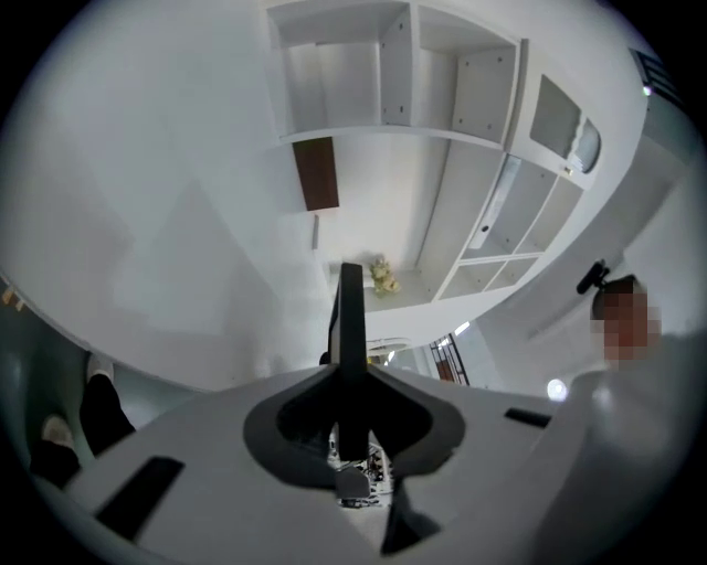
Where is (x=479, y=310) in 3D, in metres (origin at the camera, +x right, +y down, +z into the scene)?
(1.513, 0.343, 1.698)

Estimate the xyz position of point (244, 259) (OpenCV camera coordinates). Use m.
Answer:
(-0.107, -0.022, 0.148)

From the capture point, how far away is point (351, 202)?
60.9 centimetres

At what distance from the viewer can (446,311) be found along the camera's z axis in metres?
1.507

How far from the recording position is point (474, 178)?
15.15 inches

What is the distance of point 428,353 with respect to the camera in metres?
4.221

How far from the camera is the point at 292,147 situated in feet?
1.049

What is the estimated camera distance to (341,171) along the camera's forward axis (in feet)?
1.676

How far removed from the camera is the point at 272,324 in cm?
19.4

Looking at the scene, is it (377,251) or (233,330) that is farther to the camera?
(377,251)

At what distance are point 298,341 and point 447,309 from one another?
156.2 centimetres

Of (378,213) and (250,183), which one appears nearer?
(250,183)

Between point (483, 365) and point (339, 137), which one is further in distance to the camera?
point (483, 365)

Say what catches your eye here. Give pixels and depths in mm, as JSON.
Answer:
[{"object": "dark brown box", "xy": [316, 174], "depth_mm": 385}]

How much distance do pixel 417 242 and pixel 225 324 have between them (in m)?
0.839

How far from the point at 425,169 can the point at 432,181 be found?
6.0cm

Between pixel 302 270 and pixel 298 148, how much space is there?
0.300 meters

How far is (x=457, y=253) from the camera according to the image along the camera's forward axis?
0.543m
